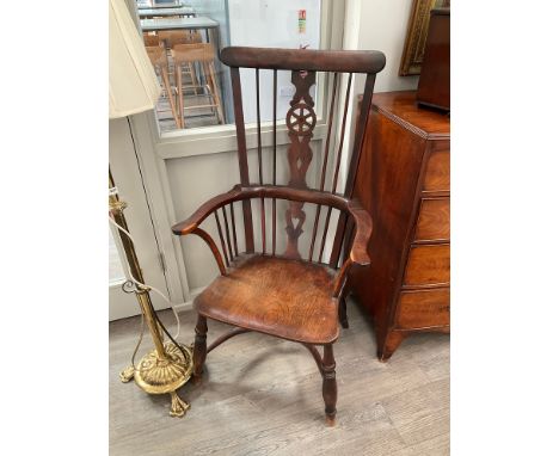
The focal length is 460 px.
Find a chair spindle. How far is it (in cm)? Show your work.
Location: (325, 164)
Edges: (311, 259), (337, 73)
Size in pixels = sqrt((337 - 311)^2 + (259 - 73)^2) = 188 px
Real size ≈ 62.6 cm
Distance from the camera = focal length * real size / size in pixels = 460 * 62.6 / 188 = 153.2 cm
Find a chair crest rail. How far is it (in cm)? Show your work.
Location: (305, 59)
Edges: (220, 56), (385, 62)
Size in pixels = sqrt((385 - 220)^2 + (62 - 56)^2) = 165 px
Real size ≈ 49.5 cm
Distance from the camera = focal length * real size / size in pixels = 460 * 49.5 / 165 = 138.0 cm
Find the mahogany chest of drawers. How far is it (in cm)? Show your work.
Location: (405, 219)
Edges: (388, 357), (405, 92)
Size in pixels = sqrt((405 - 388)^2 + (357 - 92)^2) = 266 px
Real size ≈ 86.3 cm
Distance from the camera = focal length * real size / size in pixels = 460 * 86.3 / 266 = 149.2 cm
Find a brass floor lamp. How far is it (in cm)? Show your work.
Location: (164, 355)
Edges: (109, 171), (176, 414)
Size in pixels = sqrt((176 - 109)^2 + (414 - 171)^2) = 252 px
Real size ≈ 86.6 cm
Distance from the camera = focal length * real size / size in pixels = 460 * 86.6 / 252 = 158.1 cm
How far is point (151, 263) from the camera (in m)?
1.810
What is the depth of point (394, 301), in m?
1.579
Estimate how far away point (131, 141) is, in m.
1.524
